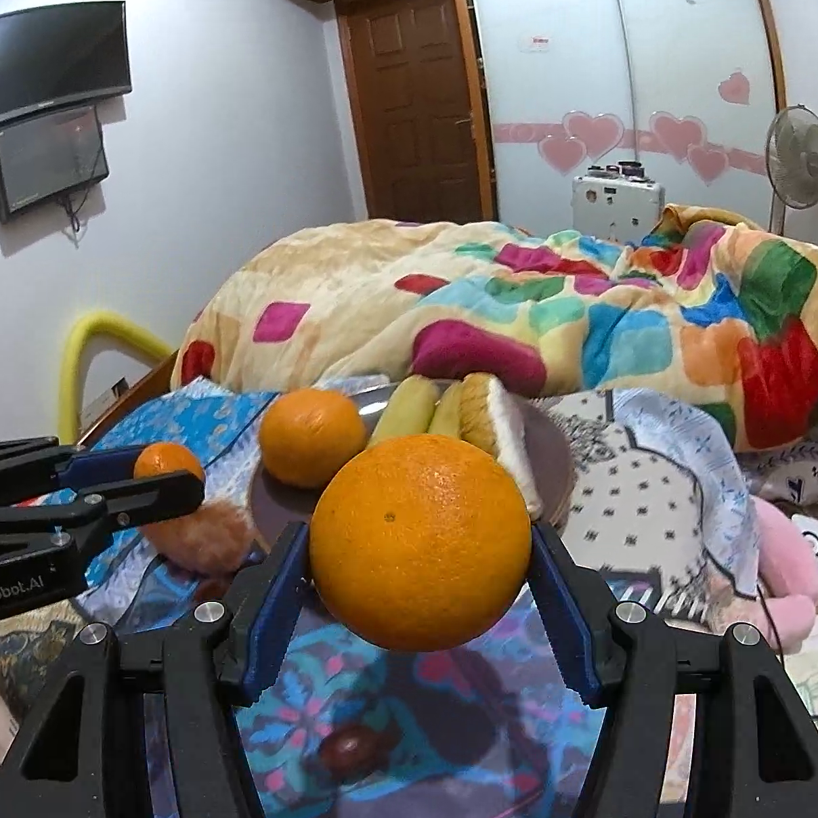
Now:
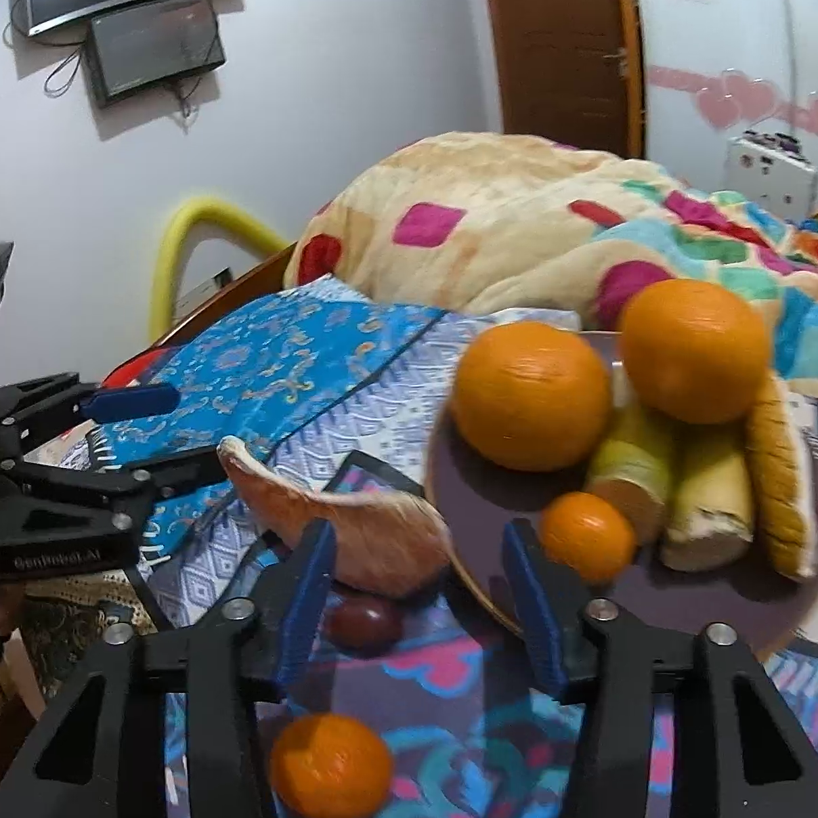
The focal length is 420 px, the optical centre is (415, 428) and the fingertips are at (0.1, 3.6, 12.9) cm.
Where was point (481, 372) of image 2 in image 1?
[268, 428]
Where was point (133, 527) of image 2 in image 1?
[73, 545]
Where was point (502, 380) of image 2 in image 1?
[279, 429]
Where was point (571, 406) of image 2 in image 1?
[325, 438]
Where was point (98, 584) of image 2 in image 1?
[48, 613]
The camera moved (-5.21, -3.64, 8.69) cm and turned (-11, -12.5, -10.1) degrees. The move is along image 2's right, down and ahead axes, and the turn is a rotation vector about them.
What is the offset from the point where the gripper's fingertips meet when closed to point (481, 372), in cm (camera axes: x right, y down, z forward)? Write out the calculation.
Match in image 1: (268, 428)
Lens distortion: too large to triangulate
Depth by eye ≈ 15.6 cm
Right of the camera = (x − centre x) × depth ÷ focal length = (481 − 415) × 15.6 ÷ 420 = 2.5 cm
Down from the camera = (y − centre y) × depth ÷ focal length = (372 − 428) × 15.6 ÷ 420 = -2.1 cm
From the fingertips = (right, down, depth) − fingertips = (2.5, -2.1, 15.6) − (0.1, 3.6, 12.9) = (2.4, -5.7, 2.7) cm
Is that point where the fingertips would close? no
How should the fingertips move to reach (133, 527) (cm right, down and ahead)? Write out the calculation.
Match in image 1: (73, 545)
Lens distortion: large, but it mostly cancels out here
Corrected for the turn = (73, 545) rotated by (11, 12.5, 10.1) degrees = (203, 407)
Parallax in y = 407 − 527 = -120 px
Pixels from centre = 407 − 428 = -21 px
Depth = (focal length × move down − pixels from centre × move ahead) ÷ parallax = (420 × (-3.64) − (-21) × 8.69) ÷ (-120) = (-1528.8 − (-182.49)) ÷ (-120) = -1346.31 ÷ (-120) = 11.2 cm
Right of the camera ≈ -9.3 cm
Down from the camera ≈ 3.2 cm
From the fingertips = (right, down, depth) − fingertips = (-9.3, 3.2, 11.2) − (0.1, 3.6, 12.9) = (-9.4, -0.4, -1.7) cm
Is that point where the fingertips would close? no
